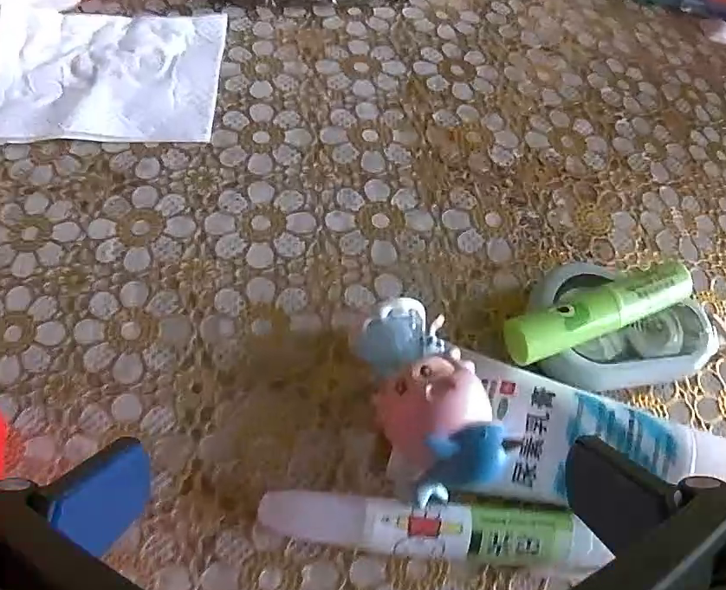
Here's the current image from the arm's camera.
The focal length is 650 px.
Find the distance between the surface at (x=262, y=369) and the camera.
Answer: Around 9.1 in.
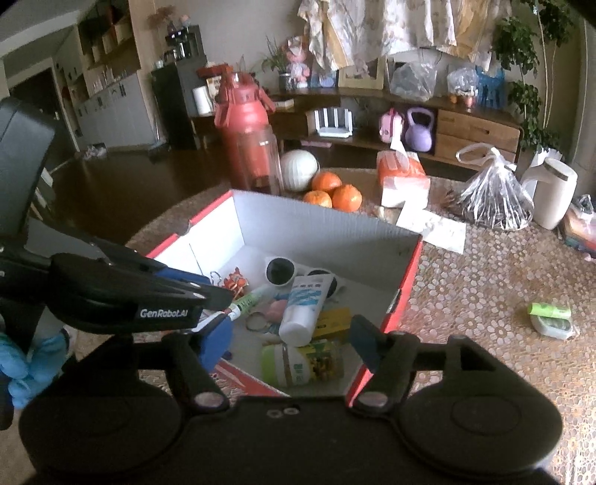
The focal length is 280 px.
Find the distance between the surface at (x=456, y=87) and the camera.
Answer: Around 46.6 in.
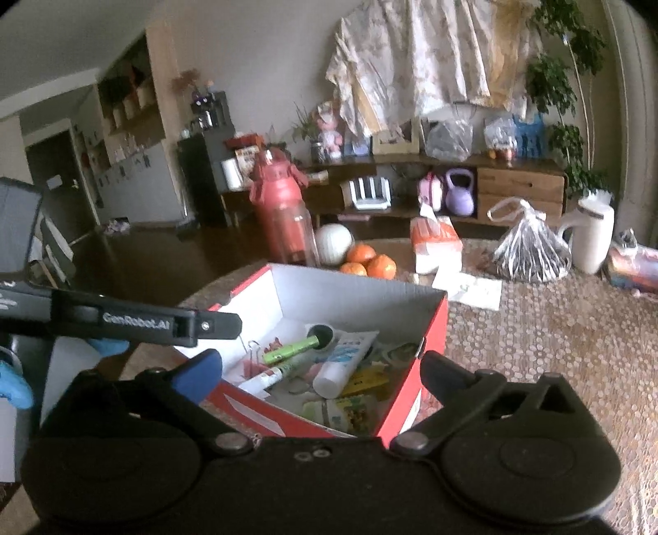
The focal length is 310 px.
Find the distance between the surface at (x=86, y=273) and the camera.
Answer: Around 100.9 in.
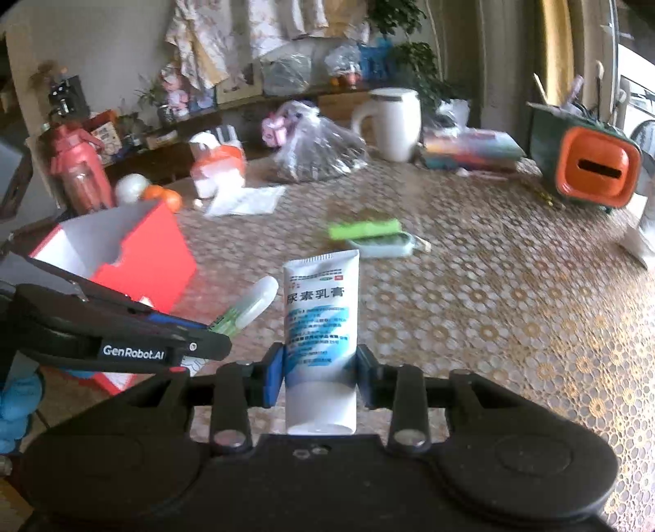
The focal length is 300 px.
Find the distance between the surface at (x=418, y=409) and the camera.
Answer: Around 2.6 in.
